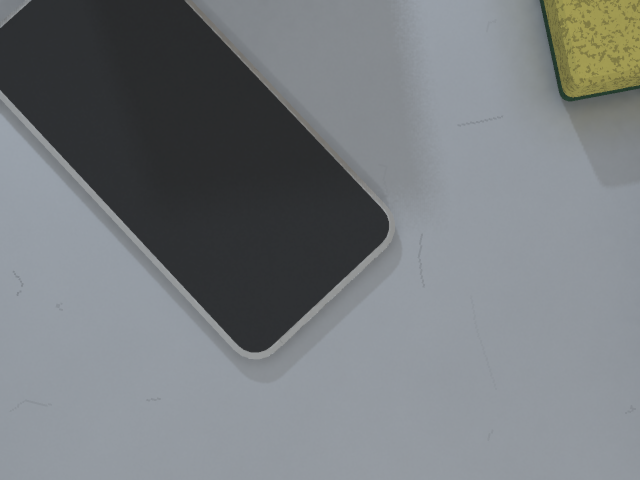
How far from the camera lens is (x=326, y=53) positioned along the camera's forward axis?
53.8 cm

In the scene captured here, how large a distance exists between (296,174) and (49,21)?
98 millimetres

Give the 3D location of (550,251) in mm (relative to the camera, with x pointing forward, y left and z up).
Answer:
(531, -78, -4)

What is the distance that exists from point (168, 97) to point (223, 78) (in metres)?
0.019

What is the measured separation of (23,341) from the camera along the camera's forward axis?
0.527m

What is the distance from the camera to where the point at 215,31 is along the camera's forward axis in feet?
1.740

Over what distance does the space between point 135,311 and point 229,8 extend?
0.108 metres

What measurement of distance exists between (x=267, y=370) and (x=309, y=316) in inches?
0.93

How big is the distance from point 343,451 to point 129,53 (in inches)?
5.94

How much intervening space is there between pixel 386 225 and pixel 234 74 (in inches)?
2.83

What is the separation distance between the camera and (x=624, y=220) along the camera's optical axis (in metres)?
0.532

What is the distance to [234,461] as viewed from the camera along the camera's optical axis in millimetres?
523

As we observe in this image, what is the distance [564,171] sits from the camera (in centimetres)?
53.4

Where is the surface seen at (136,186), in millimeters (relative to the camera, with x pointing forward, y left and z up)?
(524, 61, 18)

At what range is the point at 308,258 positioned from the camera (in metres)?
0.522

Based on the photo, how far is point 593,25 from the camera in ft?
1.674

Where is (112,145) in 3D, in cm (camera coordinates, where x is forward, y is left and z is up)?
(52.6, 6.9, 3.2)

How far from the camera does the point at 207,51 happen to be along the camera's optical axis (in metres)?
0.530
